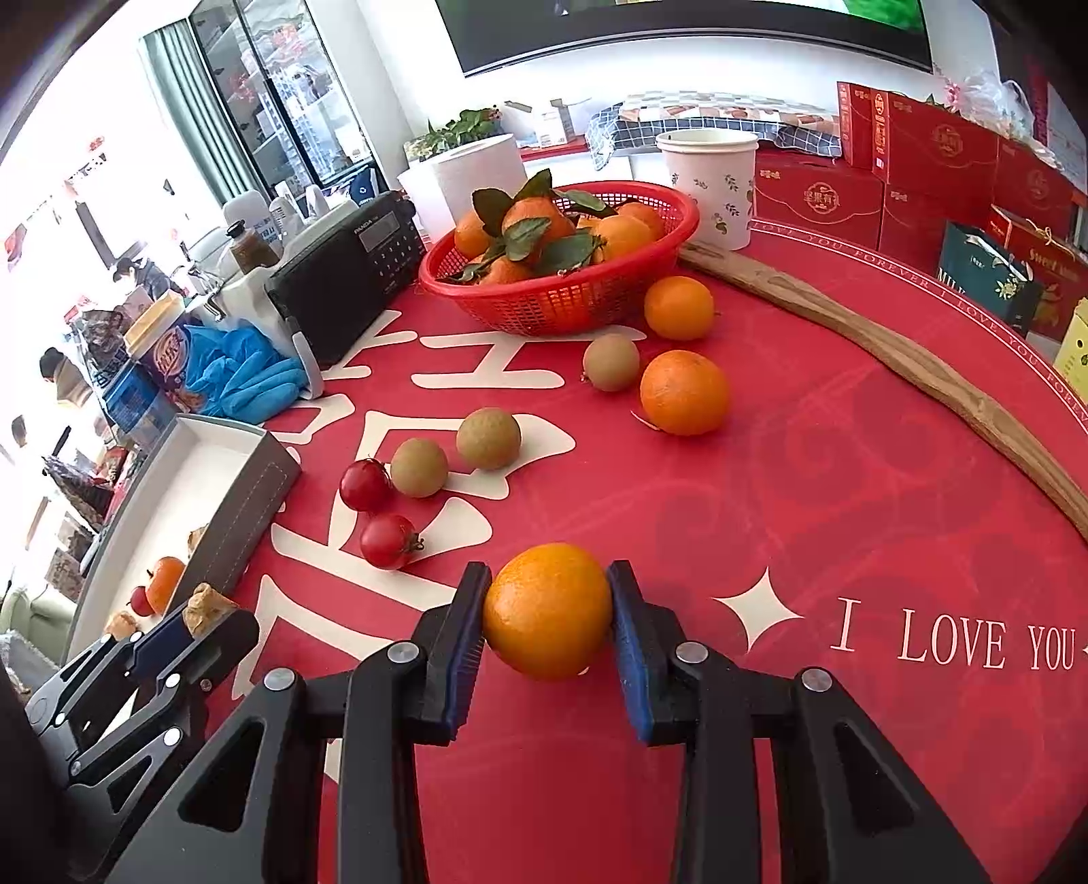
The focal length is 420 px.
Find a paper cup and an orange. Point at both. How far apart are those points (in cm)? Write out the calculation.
Paper cup: at (712, 164), depth ≈ 20.0 cm
Orange: at (549, 602), depth ≈ 9.4 cm
Difference in the image plane ≈ 24.5 cm
Depth difference = 20.0 − 9.4 = 10.6 cm
Distance = √(difference in the image plane² + depth difference²) = √(24.5² + 10.6²) = 26.7 cm
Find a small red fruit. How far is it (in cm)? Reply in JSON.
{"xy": [391, 538], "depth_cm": 15.1}
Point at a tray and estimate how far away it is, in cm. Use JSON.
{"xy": [221, 474], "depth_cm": 24.6}
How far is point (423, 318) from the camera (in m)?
0.293
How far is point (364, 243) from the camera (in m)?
0.283
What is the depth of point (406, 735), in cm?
6.0
